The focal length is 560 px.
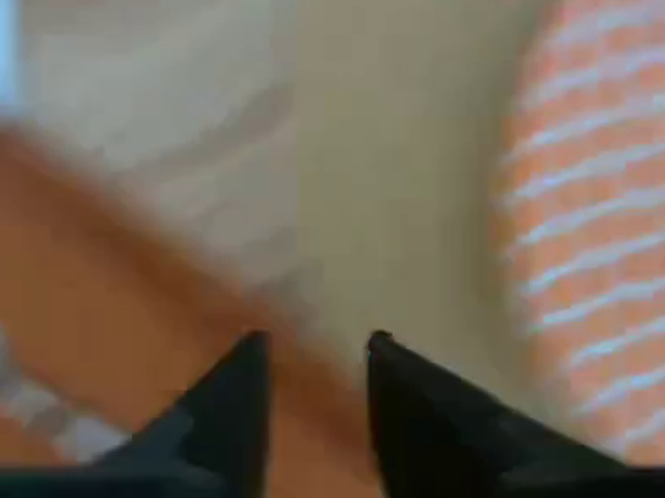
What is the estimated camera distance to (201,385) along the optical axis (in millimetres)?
78

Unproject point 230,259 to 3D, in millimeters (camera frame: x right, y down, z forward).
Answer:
(-35, 4, 189)

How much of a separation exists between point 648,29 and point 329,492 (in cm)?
18.8

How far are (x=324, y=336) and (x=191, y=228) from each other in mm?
59

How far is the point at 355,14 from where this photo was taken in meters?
0.186

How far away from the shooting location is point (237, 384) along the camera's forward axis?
0.256 feet

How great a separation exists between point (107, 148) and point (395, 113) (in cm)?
9.8

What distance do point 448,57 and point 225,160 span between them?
0.266 feet

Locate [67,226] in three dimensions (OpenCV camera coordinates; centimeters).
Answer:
(-9.4, -0.8, 18.9)

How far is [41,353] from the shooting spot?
191 mm

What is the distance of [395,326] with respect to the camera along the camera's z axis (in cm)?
19.3

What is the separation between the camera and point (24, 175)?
0.184 m

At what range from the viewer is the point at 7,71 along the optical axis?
178mm

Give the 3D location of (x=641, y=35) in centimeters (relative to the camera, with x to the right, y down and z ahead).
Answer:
(9.9, -6.9, 19.2)

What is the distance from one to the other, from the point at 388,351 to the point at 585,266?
0.126 meters

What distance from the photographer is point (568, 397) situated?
199mm

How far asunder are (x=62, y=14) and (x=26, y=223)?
73 millimetres

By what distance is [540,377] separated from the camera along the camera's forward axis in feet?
0.649
